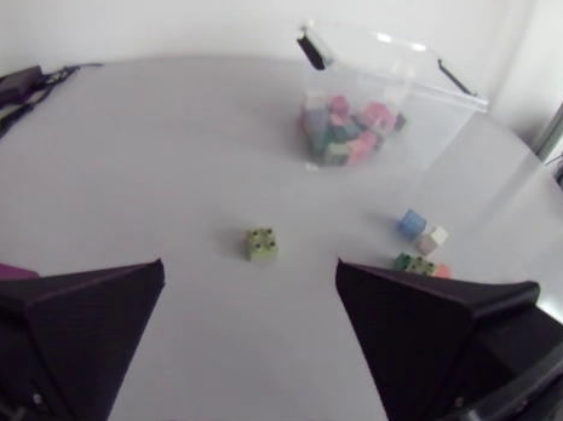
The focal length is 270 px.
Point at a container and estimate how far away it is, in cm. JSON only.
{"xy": [388, 101], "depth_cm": 29.1}
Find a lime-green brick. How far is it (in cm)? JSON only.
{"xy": [262, 236], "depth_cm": 30.4}
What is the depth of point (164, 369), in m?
0.225
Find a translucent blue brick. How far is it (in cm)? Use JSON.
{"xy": [412, 224], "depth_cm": 32.0}
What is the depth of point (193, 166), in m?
0.392
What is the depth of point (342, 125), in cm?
33.4
